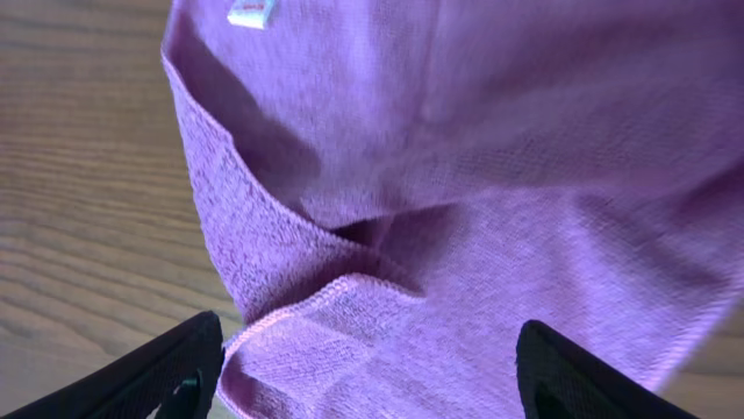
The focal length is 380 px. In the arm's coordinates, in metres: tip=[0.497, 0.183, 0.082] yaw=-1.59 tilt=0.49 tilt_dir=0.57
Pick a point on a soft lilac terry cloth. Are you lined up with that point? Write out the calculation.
Soft lilac terry cloth: pixel (466, 157)
Where the gripper would land: (420, 277)
Error right in the image ≈ 0.020 m
Error up in the image ≈ 0.053 m
Image right, in the arm's axes = (cos(yaw), sin(yaw)) = (cos(-1.59), sin(-1.59)) = (-0.019, -1.000)
Image up, in the arm's axes = (-sin(yaw), cos(yaw)) = (1.000, -0.019)
Move = error right × image right + error up × image up = 0.020 × (-0.019, -1.000) + 0.053 × (1.000, -0.019) = (0.053, -0.021) m
New position = tip + move = (0.497, 0.183) + (0.053, -0.021) = (0.550, 0.162) m
Distance to move = √(0.053² + (-0.021)²) = 0.057 m
Lined up (within 0.02 m)? 0.057 ≥ 0.02, so no
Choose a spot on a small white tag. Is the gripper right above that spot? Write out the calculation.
Small white tag: pixel (249, 19)
Where the gripper would land: (420, 277)
Error right in the image ≈ -0.093 m
Error up in the image ≈ 0.131 m
Image right, in the arm's axes = (cos(yaw), sin(yaw)) = (cos(-1.59), sin(-1.59)) = (-0.019, -1.000)
Image up, in the arm's axes = (-sin(yaw), cos(yaw)) = (1.000, -0.019)
Move = error right × image right + error up × image up = -0.093 × (-0.019, -1.000) + 0.131 × (1.000, -0.019) = (0.133, 0.091) m
New position = tip + move = (0.497, 0.183) + (0.133, 0.091) = (0.630, 0.274) m
Distance to move = √(0.133² + 0.091²) = 0.161 m
Lined up (within 0.02 m)? 0.161 ≥ 0.02, so no
